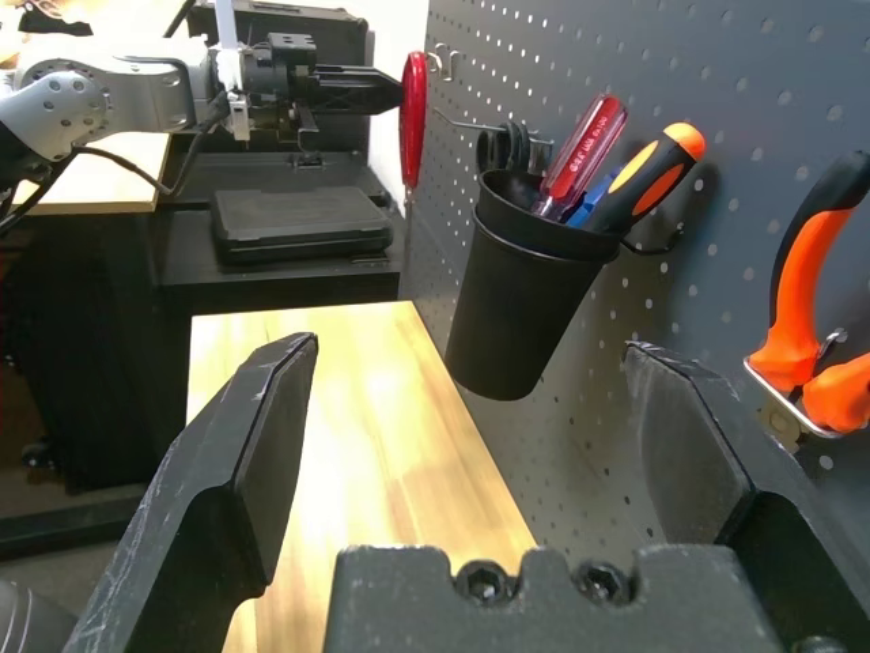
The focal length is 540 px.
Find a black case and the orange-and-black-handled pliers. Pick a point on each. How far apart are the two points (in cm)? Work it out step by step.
Black case: at (258, 225), depth ≈ 102.5 cm
Orange-and-black-handled pliers: at (835, 393), depth ≈ 19.1 cm
Gap across the image ≈ 51.2 cm
Depth gap = 102.5 - 19.1 = 83.4 cm
Distance = √(gap across the image² + depth gap²) = √(51.2² + 83.4²) = 97.9 cm
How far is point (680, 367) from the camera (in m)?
0.10
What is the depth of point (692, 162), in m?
0.26
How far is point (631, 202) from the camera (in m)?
0.27
